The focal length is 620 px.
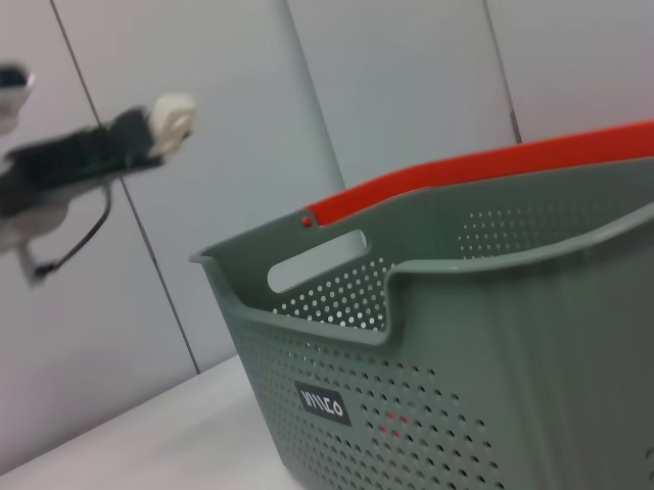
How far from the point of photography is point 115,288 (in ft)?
2.64

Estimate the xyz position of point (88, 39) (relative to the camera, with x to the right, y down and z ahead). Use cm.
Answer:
(-30.0, -25.5, 76.8)

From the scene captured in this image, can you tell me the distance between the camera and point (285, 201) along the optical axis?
0.90 metres

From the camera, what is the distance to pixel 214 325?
0.86 m

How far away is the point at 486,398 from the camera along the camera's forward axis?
0.842 ft

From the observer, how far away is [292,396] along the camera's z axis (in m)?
0.42

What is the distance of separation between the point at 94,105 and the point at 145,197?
5.03 inches

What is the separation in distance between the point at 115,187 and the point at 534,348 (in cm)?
67.2

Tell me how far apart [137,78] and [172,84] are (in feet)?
0.14

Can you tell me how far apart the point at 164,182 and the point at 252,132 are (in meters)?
0.14

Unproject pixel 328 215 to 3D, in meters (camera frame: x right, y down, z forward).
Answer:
(-0.004, -0.029, 0.580)

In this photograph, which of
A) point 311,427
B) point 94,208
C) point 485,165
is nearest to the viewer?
point 311,427

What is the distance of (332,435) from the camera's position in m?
0.39

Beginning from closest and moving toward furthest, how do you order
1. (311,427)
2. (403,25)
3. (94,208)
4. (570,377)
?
(570,377) → (311,427) → (403,25) → (94,208)

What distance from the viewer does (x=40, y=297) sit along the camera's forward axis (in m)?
0.77

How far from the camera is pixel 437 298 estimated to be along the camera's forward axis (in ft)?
0.82

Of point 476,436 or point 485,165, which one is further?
point 485,165

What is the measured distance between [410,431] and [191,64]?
0.65 m

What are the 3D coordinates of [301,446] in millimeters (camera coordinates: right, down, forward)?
(-22, 142, 443)

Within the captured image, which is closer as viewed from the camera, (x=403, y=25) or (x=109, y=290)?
(x=403, y=25)

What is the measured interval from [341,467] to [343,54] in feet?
1.80

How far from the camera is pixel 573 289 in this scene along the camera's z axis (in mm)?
222
